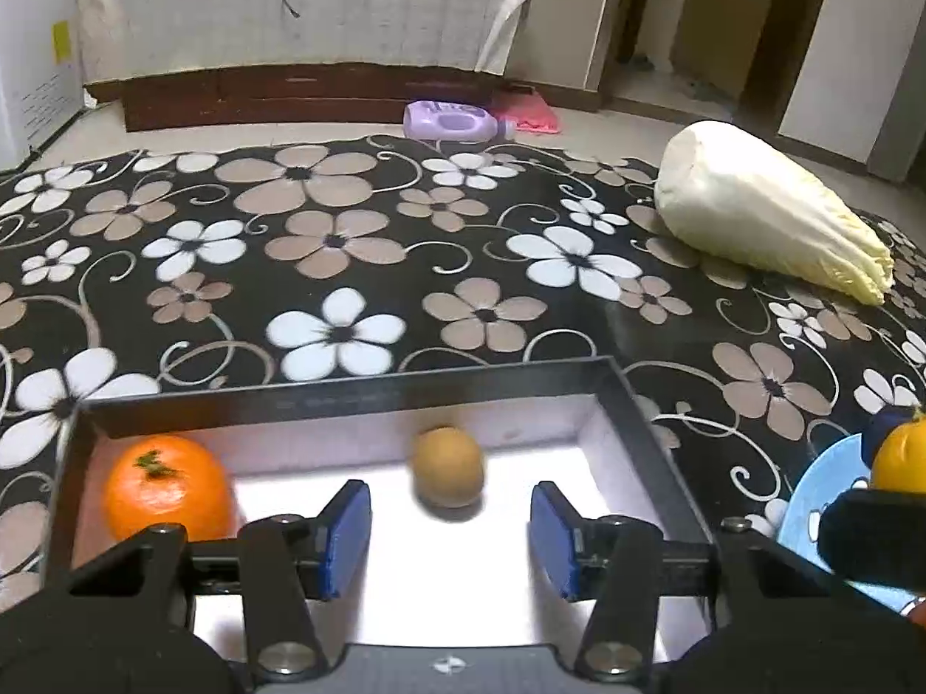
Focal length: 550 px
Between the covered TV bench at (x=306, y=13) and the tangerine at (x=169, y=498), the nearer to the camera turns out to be the tangerine.
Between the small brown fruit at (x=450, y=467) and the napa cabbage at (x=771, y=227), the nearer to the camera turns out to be the small brown fruit.
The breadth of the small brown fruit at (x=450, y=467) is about 2.2 cm.
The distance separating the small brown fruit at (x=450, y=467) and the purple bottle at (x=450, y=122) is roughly 147.5 cm.
